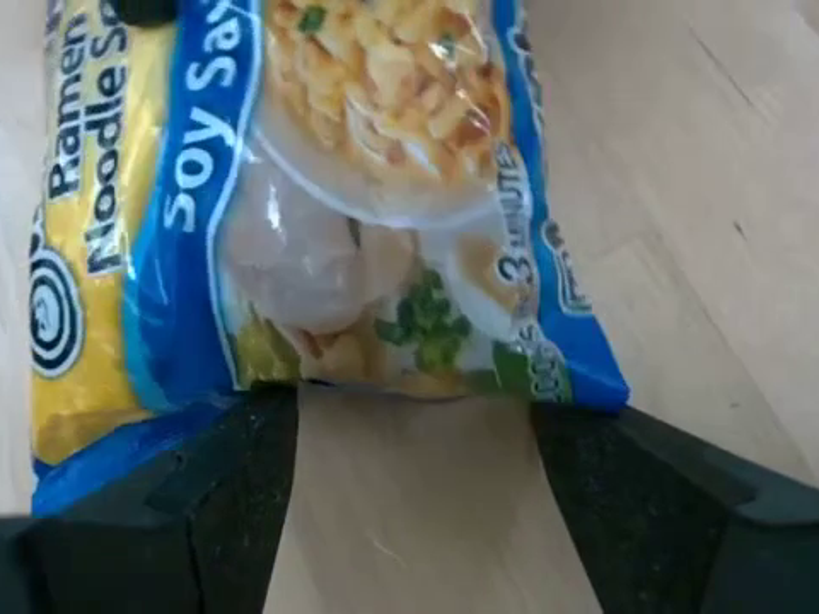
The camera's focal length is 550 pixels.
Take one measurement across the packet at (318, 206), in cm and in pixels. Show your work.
Real size ~ 8.6 cm
Edge pixels: (33, 235), (545, 184)
Size in pixels = sqrt((545 - 33)**2 + (235 - 184)**2) = 515 px
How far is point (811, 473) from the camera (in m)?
0.095
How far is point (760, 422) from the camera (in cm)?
9.8
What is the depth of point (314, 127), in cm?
8.0
